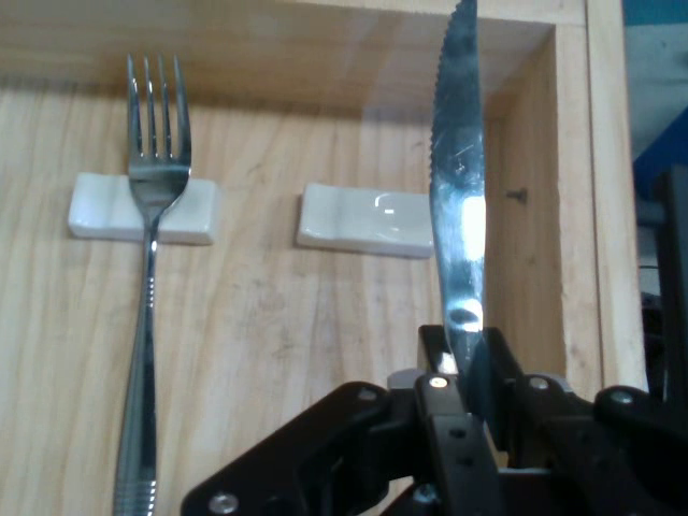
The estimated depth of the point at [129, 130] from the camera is 14.2 inches.
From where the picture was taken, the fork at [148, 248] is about 13.9 inches away.
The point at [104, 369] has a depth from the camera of 13.5 inches.
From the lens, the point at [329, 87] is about 15.1 inches away.
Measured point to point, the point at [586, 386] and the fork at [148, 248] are 9.0 inches apart.
